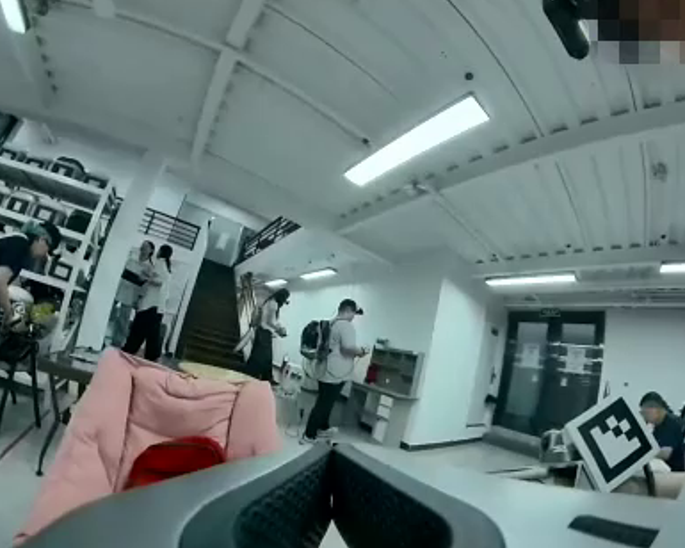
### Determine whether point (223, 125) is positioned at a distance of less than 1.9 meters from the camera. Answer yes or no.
No

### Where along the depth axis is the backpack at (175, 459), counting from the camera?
~0.57 meters

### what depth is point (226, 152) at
~2.98 meters

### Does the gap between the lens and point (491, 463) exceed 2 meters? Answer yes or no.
Yes

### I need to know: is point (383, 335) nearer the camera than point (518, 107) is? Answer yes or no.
No

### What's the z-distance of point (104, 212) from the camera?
~2.12 meters

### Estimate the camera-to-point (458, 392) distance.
~3.83 meters

